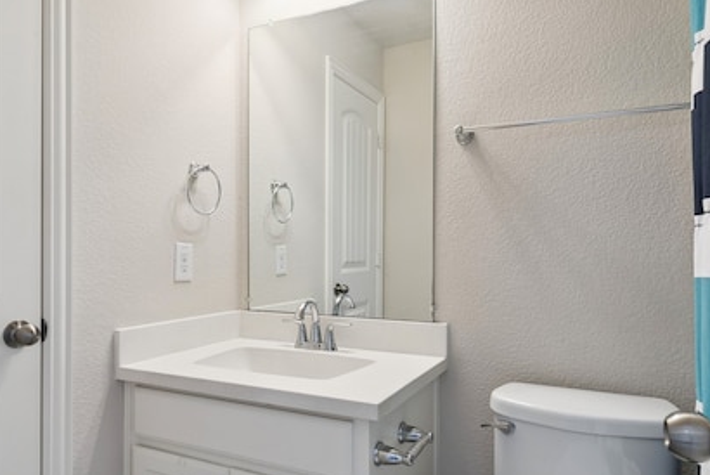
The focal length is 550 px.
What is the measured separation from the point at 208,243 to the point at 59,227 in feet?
1.91

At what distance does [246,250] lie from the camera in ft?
6.57

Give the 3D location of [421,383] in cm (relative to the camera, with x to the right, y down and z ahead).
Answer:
(18, 39, 149)

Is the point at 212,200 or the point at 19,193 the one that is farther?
the point at 212,200

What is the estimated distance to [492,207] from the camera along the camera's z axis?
165 cm

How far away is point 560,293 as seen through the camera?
61.8 inches

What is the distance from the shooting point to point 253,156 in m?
1.99

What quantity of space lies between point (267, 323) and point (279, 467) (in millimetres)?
703

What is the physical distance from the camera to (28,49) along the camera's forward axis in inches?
49.6

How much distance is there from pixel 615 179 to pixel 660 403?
0.57 meters

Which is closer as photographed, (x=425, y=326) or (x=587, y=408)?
(x=587, y=408)

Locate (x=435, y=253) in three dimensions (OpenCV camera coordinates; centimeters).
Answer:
(24, 5, 172)

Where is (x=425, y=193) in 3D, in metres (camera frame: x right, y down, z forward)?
(0.22, -0.14, 1.73)

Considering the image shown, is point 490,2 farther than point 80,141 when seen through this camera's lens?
Yes

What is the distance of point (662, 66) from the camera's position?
147cm

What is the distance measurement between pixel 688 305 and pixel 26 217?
1.64m

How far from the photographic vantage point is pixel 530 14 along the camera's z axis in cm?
161

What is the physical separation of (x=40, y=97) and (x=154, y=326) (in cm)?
70

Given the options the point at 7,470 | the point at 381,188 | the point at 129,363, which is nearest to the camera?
the point at 7,470

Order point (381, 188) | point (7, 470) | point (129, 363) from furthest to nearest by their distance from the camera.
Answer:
point (381, 188), point (129, 363), point (7, 470)

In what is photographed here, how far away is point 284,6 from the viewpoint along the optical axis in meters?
1.94

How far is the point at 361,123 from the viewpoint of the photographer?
184cm

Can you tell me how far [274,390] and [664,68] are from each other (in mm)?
1280
